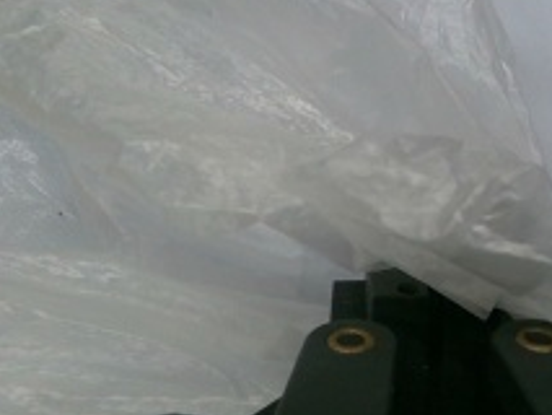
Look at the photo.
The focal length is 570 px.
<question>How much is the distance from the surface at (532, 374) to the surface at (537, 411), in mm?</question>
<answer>Estimated: 7 mm.</answer>
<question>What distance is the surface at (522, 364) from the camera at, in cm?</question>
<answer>Maybe 6.5 cm.</answer>
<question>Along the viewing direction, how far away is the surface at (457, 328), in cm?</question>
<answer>It's roughly 7.9 cm from the lens.</answer>
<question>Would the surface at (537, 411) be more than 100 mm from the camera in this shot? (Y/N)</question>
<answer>N.</answer>
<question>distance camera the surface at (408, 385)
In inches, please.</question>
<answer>Maybe 3.1 in.</answer>
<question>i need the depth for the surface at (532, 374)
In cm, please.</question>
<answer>Its depth is about 6.3 cm.</answer>
